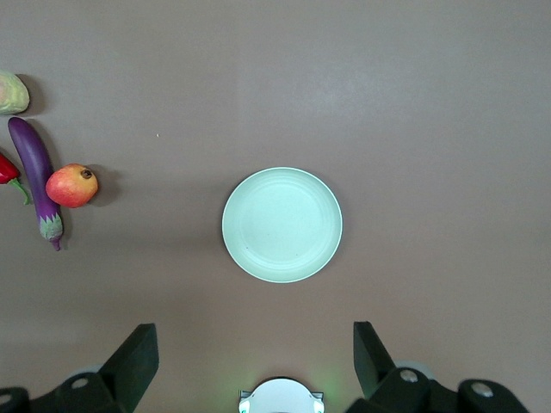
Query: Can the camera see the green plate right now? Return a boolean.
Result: true
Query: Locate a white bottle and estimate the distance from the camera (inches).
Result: not in the image
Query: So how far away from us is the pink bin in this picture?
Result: no pink bin in this image
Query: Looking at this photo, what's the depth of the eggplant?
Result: about 23.0 inches
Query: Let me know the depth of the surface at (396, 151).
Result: about 24.2 inches
